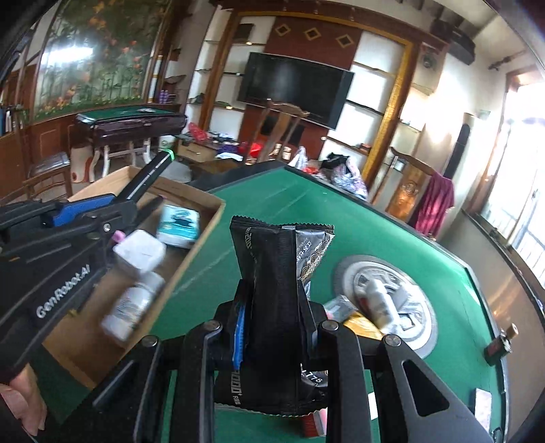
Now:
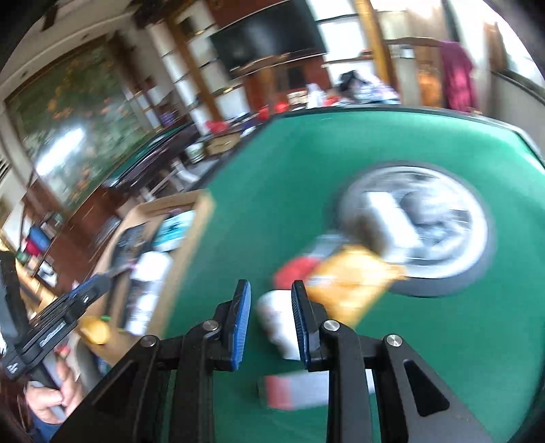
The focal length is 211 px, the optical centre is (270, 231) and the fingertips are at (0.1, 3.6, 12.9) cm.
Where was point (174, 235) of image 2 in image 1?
[180, 232]
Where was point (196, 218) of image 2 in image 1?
[207, 227]
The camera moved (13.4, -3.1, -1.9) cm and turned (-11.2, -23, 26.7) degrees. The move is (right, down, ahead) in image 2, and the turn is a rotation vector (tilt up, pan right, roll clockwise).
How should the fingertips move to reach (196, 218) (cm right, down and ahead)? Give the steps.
In image 1: (207, 227)
Lens distortion: small
With the camera's turn undone = (207, 227) rotated by (11.2, 23, -26.7) degrees = (286, 196)
Shift in x = 286 − 196 = 90 px
Pixels from centre = 286 − 270 = 16 px
Depth = (focal length × move right − pixels from centre × move ahead) ÷ shift = (211 × 13.4 − 16 × (-1.9)) ÷ 90 = (2827.4 − (-30.4)) ÷ 90 = 2857.8 ÷ 90 = 31.8 cm
Right of the camera ≈ -11.7 cm
Down from the camera ≈ -2.0 cm
Offset = (right, down, depth) − fingertips = (-11.7, -2.0, 31.8) − (0.1, 3.6, 12.9) = (-11.8, -5.6, 18.9) cm
Between the fingers? no
